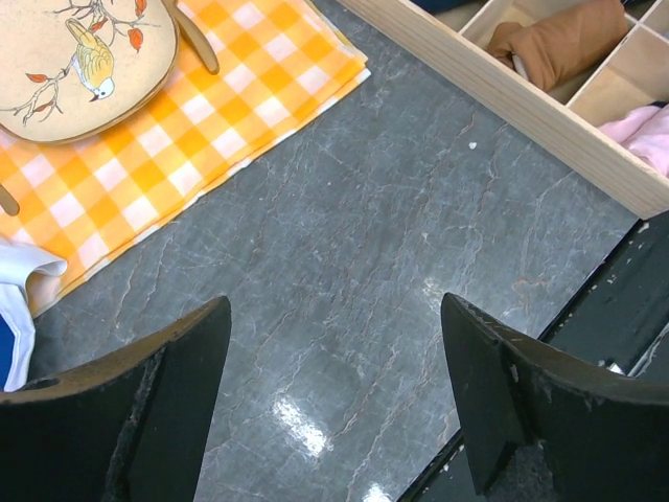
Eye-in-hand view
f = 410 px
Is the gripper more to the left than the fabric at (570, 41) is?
Yes
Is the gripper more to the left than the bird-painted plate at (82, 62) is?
No
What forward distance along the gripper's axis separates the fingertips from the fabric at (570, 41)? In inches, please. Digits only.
10.5
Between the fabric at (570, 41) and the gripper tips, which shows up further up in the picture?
The fabric at (570, 41)
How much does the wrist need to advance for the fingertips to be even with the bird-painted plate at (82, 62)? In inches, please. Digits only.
12.3
